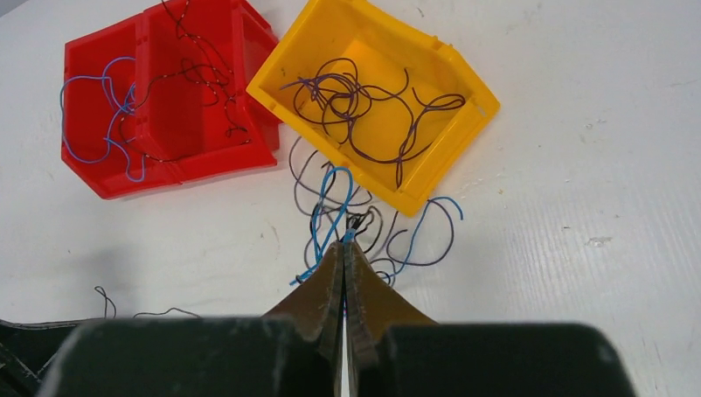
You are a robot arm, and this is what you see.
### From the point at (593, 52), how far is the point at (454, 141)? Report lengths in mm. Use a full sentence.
Between the point at (593, 52) and the point at (454, 141), the distance is 141 millimeters.

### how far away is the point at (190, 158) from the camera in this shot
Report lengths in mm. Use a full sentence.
Looking through the camera, the point at (190, 158) is about 391 millimeters away.

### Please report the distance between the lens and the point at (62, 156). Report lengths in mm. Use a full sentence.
The point at (62, 156) is at a depth of 409 millimeters.

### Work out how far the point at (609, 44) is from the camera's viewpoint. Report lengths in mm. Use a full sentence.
The range from the camera to the point at (609, 44) is 314 millimeters.

